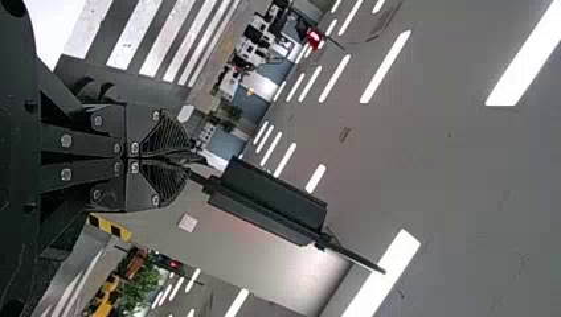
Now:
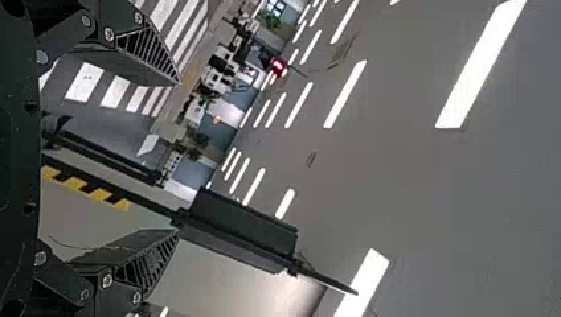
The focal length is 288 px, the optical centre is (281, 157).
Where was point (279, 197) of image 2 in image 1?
[310, 172]
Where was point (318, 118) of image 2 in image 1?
[354, 92]
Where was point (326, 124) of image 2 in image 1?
[362, 99]
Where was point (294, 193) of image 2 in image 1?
[325, 169]
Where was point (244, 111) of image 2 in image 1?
[277, 84]
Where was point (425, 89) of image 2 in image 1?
[477, 62]
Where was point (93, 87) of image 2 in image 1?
[132, 55]
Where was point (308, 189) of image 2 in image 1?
[341, 166]
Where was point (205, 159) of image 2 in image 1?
[238, 131]
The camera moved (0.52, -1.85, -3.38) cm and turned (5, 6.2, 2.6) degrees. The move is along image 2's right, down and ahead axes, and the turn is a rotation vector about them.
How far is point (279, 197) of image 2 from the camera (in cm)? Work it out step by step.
In image 1: (310, 172)
Lens distortion: small
With the camera's turn undone = (310, 172) rotated by (-5, -6.2, -2.6) degrees = (280, 197)
Parallax in x = 280 - 279 = 1 px, too small to triangulate
Depth by eye ≈ 499.6 cm
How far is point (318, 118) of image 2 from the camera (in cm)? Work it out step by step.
In image 1: (354, 92)
Lens distortion: small
With the camera's turn undone = (354, 92) rotated by (-5, -6.2, -2.6) degrees = (318, 117)
Parallax in y = 117 - 118 = -1 px, too small to triangulate
Depth by eye ≈ 523.3 cm
